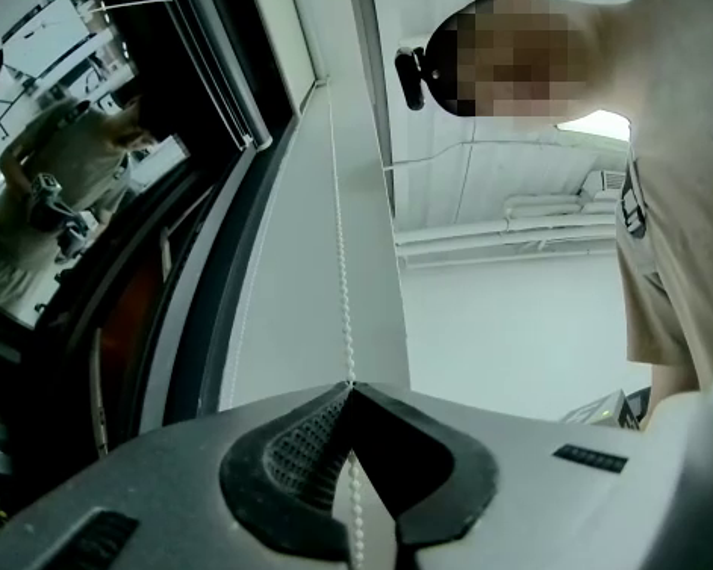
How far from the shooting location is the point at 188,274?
263 mm

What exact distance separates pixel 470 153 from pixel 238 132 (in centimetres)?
164.1

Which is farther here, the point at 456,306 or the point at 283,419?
the point at 456,306

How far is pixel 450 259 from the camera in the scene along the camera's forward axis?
199.4cm

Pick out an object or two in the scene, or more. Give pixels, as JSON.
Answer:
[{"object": "bead chain", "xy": [339, 248]}]

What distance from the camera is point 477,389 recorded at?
150.2 cm

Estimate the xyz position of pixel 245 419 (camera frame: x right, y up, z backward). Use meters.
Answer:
(-0.039, -0.049, -0.071)

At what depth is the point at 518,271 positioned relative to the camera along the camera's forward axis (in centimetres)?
189.1

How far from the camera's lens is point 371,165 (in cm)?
42.0

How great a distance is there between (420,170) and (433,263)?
2.713 feet

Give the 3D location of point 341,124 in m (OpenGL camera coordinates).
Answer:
(-0.040, 0.443, -0.547)

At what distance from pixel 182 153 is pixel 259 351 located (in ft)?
1.859

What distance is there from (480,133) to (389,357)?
5.702 ft

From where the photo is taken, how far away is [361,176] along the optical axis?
1.344 ft

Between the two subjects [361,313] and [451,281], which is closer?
[361,313]

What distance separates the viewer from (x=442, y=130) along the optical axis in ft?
4.259

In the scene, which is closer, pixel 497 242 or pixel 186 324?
pixel 186 324

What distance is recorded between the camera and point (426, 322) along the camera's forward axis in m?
1.816
